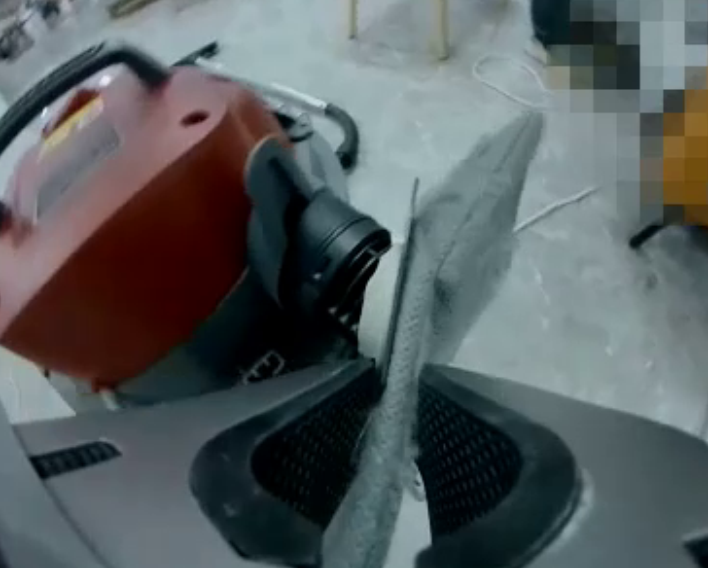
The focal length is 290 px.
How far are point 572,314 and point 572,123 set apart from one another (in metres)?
0.583

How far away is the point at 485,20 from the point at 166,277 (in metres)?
1.576

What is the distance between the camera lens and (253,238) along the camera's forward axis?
0.414 feet

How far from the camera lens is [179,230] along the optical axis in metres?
0.108

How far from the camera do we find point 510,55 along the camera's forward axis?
2.566 feet

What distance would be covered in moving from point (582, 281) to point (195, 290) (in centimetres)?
61.9

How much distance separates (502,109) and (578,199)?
348 mm

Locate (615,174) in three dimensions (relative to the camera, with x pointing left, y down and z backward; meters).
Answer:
(-0.666, -0.253, -0.545)

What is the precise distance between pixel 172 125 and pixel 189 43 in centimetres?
183.1

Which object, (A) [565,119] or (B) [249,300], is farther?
(A) [565,119]

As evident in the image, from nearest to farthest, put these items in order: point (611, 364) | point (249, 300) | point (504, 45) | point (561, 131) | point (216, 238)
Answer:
1. point (216, 238)
2. point (249, 300)
3. point (611, 364)
4. point (561, 131)
5. point (504, 45)

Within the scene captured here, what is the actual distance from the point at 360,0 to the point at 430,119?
1164 millimetres

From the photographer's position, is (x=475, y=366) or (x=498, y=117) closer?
(x=475, y=366)

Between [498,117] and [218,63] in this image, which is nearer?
[498,117]

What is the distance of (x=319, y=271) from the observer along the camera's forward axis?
124mm

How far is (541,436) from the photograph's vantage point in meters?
0.059

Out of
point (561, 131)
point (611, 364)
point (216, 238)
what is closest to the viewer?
point (216, 238)

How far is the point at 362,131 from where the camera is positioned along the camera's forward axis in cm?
70.1

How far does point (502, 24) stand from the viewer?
2.928ft

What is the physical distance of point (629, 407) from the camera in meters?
0.385

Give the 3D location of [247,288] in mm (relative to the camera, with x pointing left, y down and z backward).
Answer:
(51, 3, -143)

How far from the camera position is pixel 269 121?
15.5 cm

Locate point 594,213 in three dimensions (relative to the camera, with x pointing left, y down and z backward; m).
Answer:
(-0.536, -0.139, -0.521)
